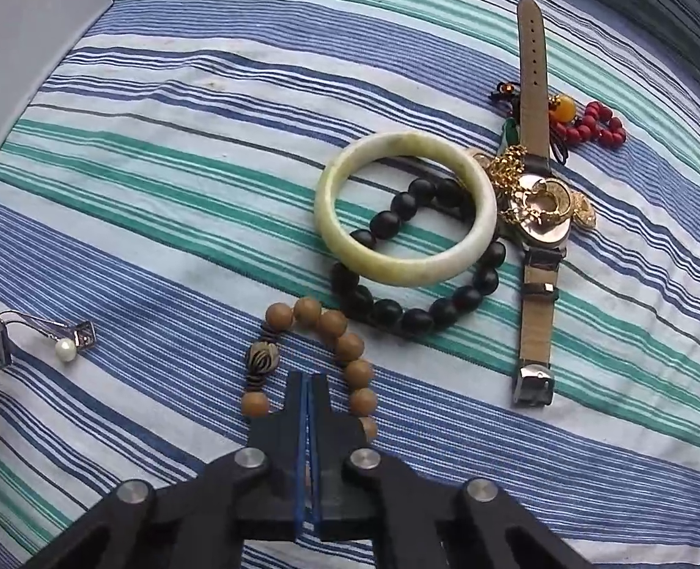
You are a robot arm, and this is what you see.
Judging from the image, how far is pixel x=25, y=433 from pixel x=18, y=62 in millimeters? Return JSON. -> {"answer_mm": 243}
Camera-to-pixel x=567, y=468 range in millimeters? Return JSON. -> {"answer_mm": 142}
How far back from the lens is pixel x=18, y=62 in millimeters? Return JSON. -> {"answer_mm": 145}
So how far away from us is pixel x=195, y=400 in this picture in millimeters? Return JSON. -> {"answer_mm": 141}
Compute the depth of pixel x=346, y=177 in camera coordinates. [millimeters] Return JSON. -> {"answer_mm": 164}
How far is pixel x=346, y=177 located from pixel x=109, y=320 in millimeters? Return JSON. -> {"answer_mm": 128}
What's the depth of pixel x=25, y=433 in this frame in millimeters? Return JSON. -> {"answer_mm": 127}
What is the depth value of pixel x=109, y=320 in millimeters? Return JSON. -> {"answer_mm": 145}
